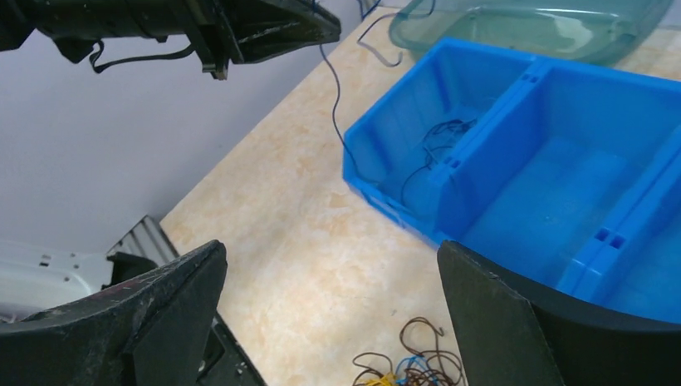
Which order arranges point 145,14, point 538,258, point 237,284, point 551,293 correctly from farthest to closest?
point 237,284, point 538,258, point 145,14, point 551,293

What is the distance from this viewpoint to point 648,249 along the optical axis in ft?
1.146

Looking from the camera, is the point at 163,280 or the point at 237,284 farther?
the point at 237,284

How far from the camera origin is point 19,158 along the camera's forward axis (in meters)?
0.588

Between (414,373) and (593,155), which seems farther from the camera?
(593,155)

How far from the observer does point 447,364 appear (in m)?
0.367

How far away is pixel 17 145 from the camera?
0.580 m

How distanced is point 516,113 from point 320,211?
0.304 metres

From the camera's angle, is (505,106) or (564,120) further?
(564,120)

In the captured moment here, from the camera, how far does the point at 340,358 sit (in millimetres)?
417

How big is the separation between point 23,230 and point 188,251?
0.290m

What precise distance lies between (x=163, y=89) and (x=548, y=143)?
2.170 feet

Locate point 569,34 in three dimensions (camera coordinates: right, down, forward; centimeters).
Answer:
(36.1, -24.9, 55.9)

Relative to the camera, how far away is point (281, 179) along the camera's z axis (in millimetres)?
647

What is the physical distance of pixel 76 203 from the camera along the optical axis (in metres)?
0.667

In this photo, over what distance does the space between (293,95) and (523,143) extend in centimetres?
51.4

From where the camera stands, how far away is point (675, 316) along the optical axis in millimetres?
312

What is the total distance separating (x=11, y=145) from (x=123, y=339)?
70.1 centimetres

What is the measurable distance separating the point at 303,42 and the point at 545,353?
0.272m

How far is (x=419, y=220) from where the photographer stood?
401 millimetres

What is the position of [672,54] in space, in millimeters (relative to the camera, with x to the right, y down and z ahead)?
(439, -183, 468)

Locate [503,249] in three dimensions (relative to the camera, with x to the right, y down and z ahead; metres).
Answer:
(0.187, 0.064, 0.408)

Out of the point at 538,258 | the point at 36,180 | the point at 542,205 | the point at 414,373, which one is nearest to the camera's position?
the point at 414,373
